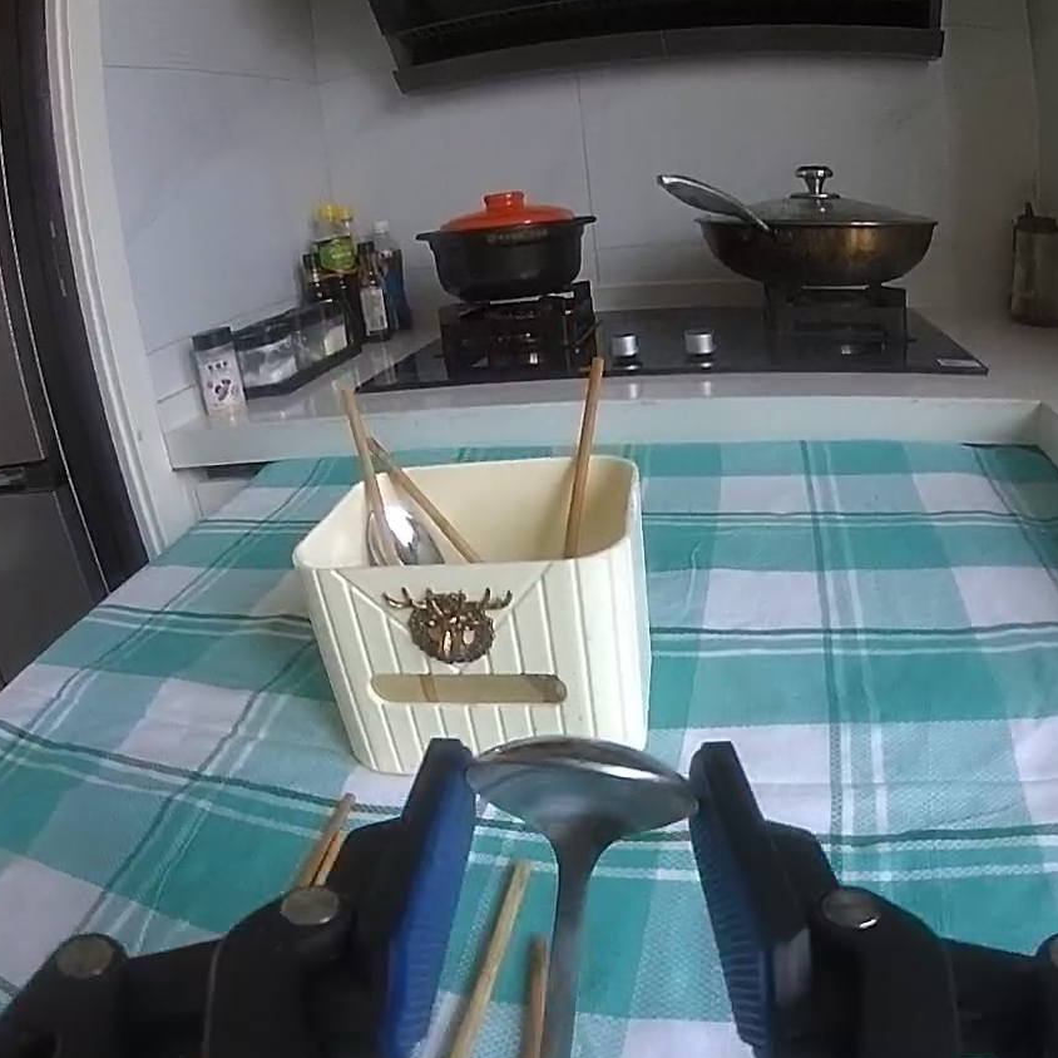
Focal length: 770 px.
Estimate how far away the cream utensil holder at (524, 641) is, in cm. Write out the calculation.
True size ≈ 15.8 cm
Edge pixels: (314, 632), (644, 593)
Apparent size = √((644 − 314)² + (632 − 593)²) = 332 px
Depth = focal length × true size ÷ apparent size = 770 × 15.8 ÷ 332 = 36.6 cm
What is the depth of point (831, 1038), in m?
0.061
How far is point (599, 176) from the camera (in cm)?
119.4
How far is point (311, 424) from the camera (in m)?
0.847
